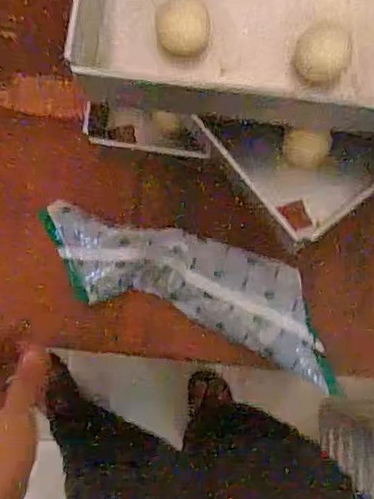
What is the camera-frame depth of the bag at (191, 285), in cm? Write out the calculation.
Opposite edges: (46, 232), (317, 335)
Real span across the line of sight ≈ 30.5 cm
Span in the image = √((317 - 46)² + (335 - 232)²) = 290 px
Focal length ≈ 540 px
Distance = focal length × real span / span in the image = 540 × 30.5 / 290 = 56.8 cm
